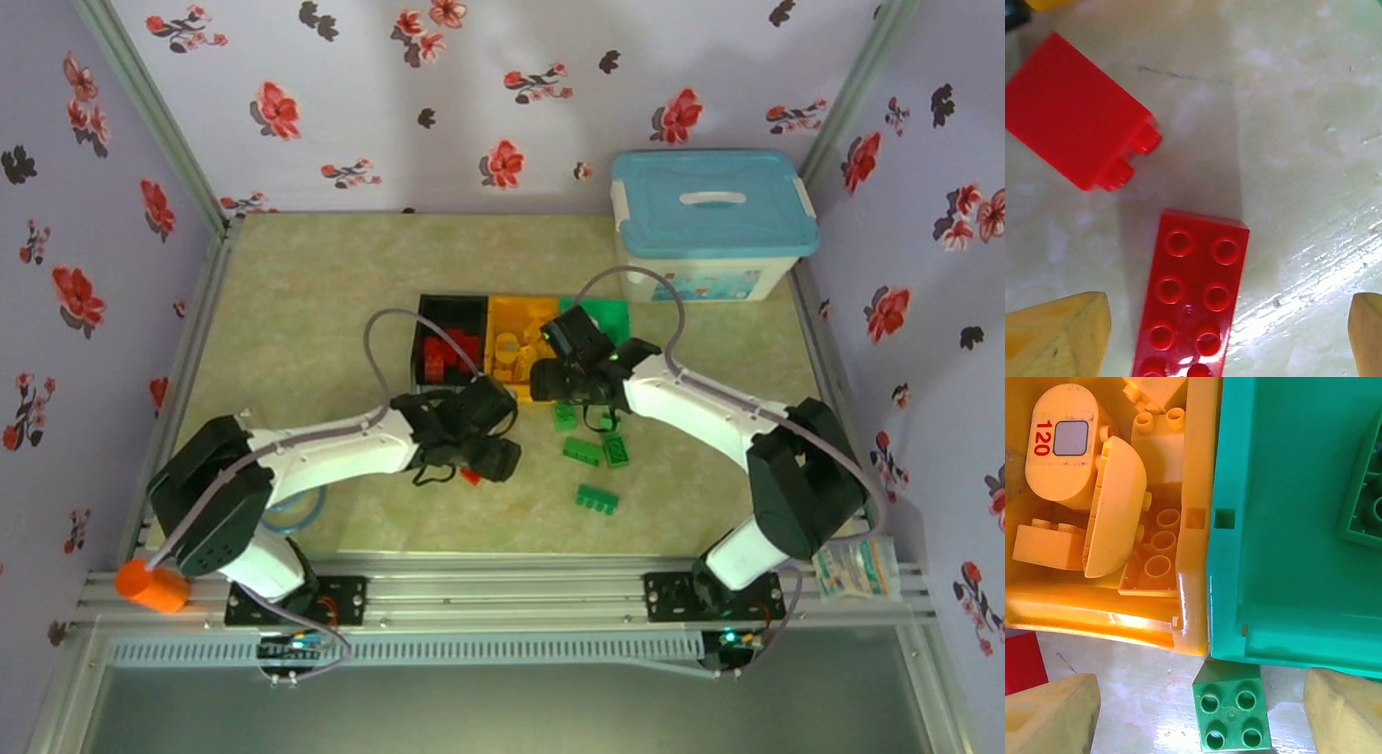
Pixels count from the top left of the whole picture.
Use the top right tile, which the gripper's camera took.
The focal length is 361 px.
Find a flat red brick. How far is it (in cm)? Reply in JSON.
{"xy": [1191, 299], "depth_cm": 12.3}
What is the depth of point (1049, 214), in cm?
13.7
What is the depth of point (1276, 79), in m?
0.144
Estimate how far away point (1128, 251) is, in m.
0.140
